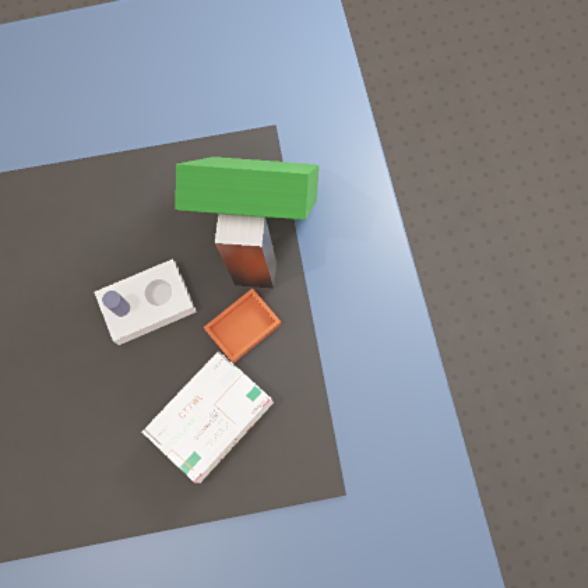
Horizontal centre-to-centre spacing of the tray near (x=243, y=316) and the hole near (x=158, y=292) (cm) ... 9.7
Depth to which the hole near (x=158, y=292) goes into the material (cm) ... 1.8
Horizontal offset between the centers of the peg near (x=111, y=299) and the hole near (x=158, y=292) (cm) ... 4.2
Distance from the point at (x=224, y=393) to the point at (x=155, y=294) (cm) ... 14.6
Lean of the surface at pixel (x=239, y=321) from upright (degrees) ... 90
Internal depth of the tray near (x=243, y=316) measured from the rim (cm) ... 0.8
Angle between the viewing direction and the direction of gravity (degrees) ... 16
